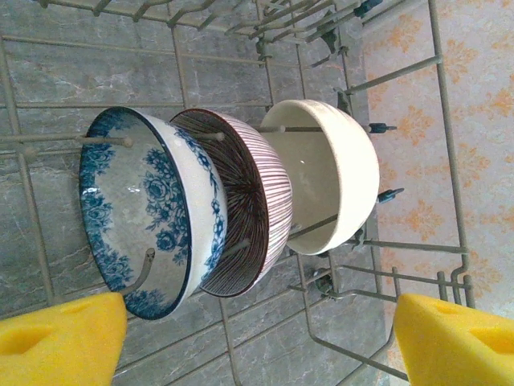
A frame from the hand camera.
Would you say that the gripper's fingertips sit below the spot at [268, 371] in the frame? No.
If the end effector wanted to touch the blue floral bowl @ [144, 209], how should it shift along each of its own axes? Left by 81 mm / down by 36 mm / forward by 123 mm.
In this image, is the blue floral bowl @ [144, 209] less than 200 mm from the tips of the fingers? Yes.
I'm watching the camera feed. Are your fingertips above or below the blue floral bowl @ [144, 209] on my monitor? Below.
